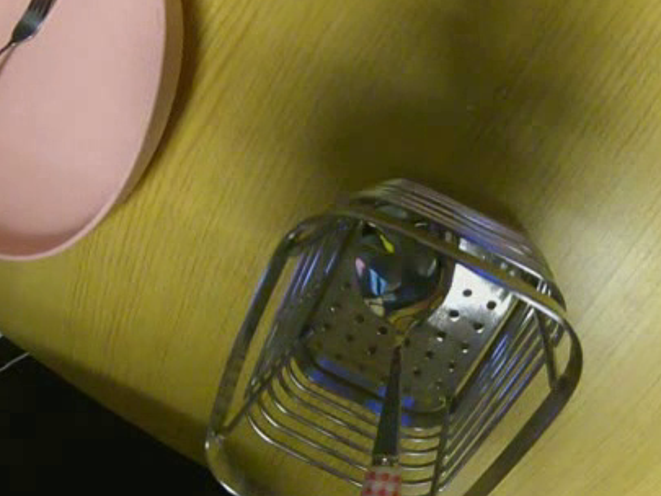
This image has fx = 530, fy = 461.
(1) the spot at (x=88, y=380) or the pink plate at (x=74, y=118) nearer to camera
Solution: the pink plate at (x=74, y=118)
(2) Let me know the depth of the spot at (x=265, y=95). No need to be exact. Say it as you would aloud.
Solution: twenty-two centimetres
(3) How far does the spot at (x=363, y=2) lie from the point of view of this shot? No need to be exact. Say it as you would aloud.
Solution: twenty centimetres
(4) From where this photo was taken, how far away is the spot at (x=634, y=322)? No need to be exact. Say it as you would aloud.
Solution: nineteen centimetres
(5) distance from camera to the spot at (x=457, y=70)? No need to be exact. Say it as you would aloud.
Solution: nineteen centimetres
